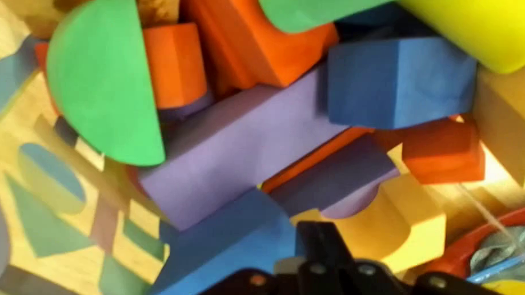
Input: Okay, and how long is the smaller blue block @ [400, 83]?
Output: Around 2.9 inches long.
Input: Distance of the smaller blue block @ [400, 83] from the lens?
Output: It's about 7.3 inches away.
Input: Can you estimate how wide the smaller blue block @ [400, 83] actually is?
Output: Around 1.5 inches, I'd say.
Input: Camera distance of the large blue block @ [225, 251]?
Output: That's 7.7 inches.
